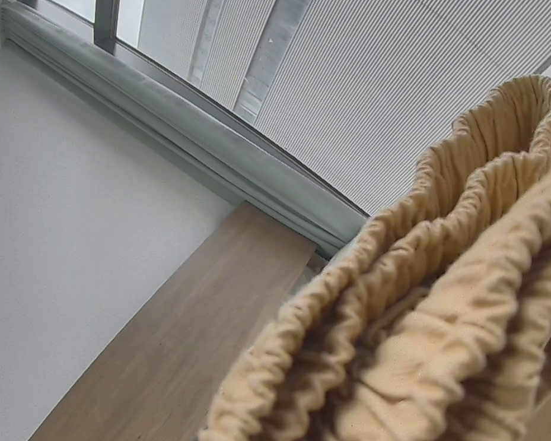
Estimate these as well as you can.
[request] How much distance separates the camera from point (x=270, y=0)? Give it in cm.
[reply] 95.6 cm
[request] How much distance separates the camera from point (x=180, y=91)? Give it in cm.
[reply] 129.6 cm
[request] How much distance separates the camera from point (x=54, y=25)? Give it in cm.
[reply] 127.2 cm
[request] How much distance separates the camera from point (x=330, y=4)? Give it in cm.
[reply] 87.2 cm
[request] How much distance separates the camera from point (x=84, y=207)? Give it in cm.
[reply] 114.9 cm
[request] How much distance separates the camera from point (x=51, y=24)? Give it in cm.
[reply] 126.7 cm
